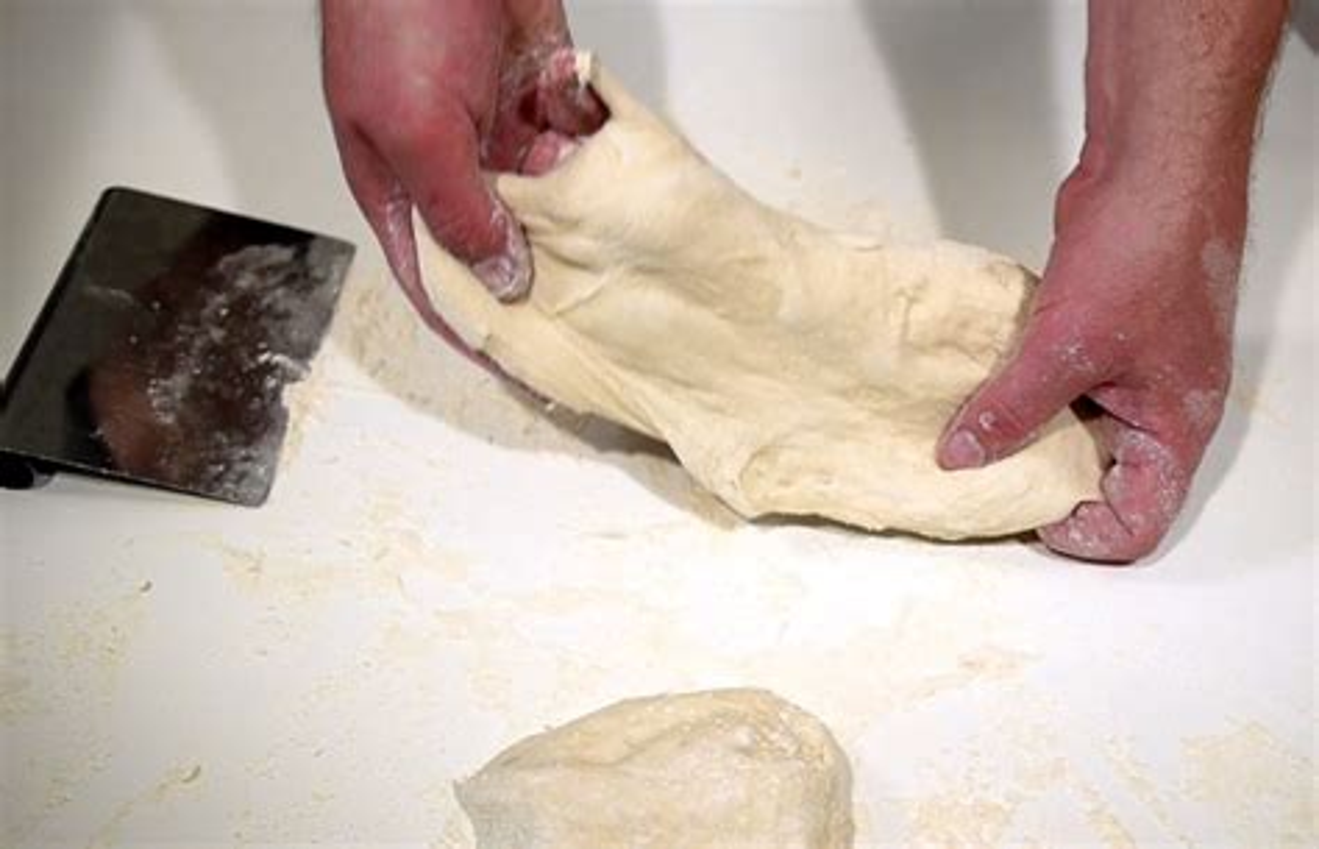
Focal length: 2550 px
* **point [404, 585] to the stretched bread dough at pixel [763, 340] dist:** 202 mm.
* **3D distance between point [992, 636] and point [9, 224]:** 546 mm.
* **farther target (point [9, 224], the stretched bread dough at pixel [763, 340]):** Point [9, 224].
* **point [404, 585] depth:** 1164 mm.
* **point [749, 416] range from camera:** 1142 mm.
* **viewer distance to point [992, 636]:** 1153 mm.
